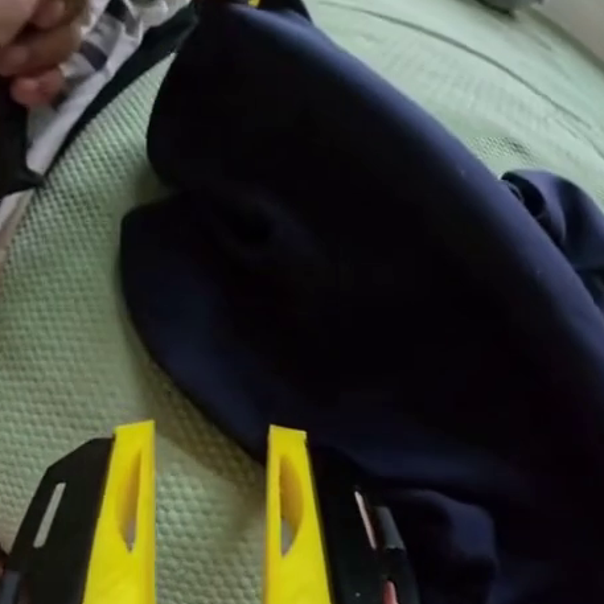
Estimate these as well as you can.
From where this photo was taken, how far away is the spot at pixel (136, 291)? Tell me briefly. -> Estimated at 19.5 centimetres.
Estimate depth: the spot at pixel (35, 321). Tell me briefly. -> The spot at pixel (35, 321) sits about 19.2 centimetres away.
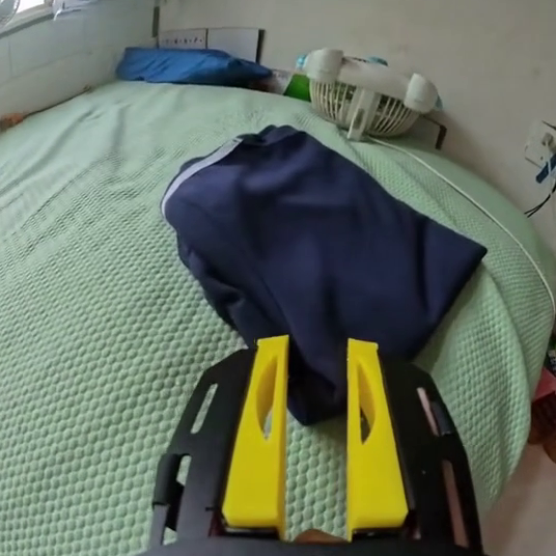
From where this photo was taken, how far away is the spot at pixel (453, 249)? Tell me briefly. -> Estimated at 27.7 centimetres.
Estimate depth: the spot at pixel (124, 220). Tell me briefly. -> The spot at pixel (124, 220) sits about 29.4 centimetres away.
